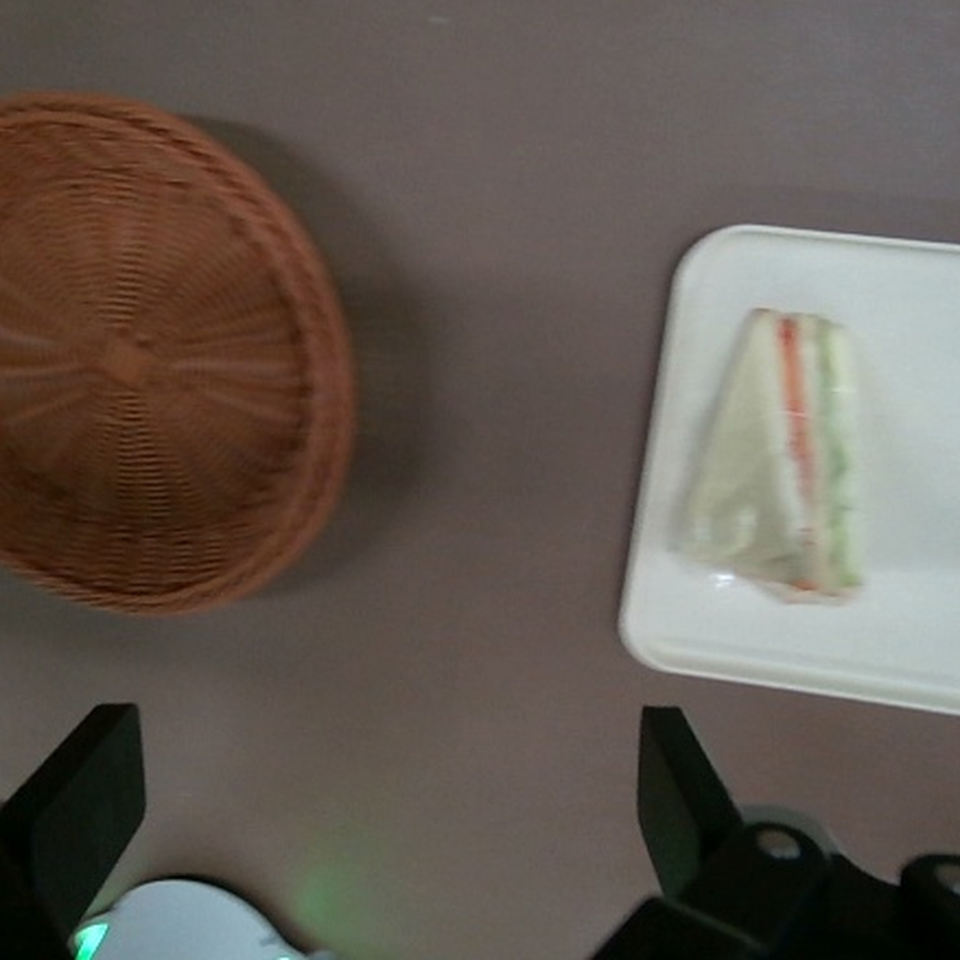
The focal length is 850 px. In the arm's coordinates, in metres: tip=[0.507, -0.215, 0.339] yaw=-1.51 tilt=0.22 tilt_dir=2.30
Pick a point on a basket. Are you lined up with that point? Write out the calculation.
Basket: at (108, 348)
Where the gripper would land: (536, 365)
Gap right in the picture ≈ -0.255 m
Gap up in the picture ≈ 0.006 m
Picture right, in the arm's axes = (cos(yaw), sin(yaw)) = (cos(-1.51), sin(-1.51)) = (0.061, -0.998)
Picture up, in the arm's axes = (-sin(yaw), cos(yaw)) = (0.998, 0.061)
Move = gap right * picture right + gap up * picture up = -0.255 * (0.061, -0.998) + 0.006 * (0.998, 0.061) = (-0.010, 0.255) m
New position = tip + move = (0.507, -0.215) + (-0.010, 0.255) = (0.497, 0.040) m
Length of the move = sqrt((-0.010)^2 + 0.255^2) = 0.255 m
Lined up (within 0.02 m)? 0.255 >= 0.02, so no
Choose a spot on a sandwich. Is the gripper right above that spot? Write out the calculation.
Sandwich: at (781, 460)
Where the gripper would land: (536, 365)
Gap right in the picture ≈ 0.137 m
Gap up in the picture ≈ -0.049 m
Picture right, in the arm's axes = (cos(yaw), sin(yaw)) = (cos(-1.51), sin(-1.51)) = (0.061, -0.998)
Picture up, in the arm's axes = (-sin(yaw), cos(yaw)) = (0.998, 0.061)
Move = gap right * picture right + gap up * picture up = 0.137 * (0.061, -0.998) + (-0.049) * (0.998, 0.061) = (-0.041, -0.140) m
New position = tip + move = (0.507, -0.215) + (-0.041, -0.140) = (0.466, -0.355) m
Length of the move = sqrt((-0.041)^2 + (-0.140)^2) = 0.146 m
Lined up (within 0.02 m)? 0.146 >= 0.02, so no
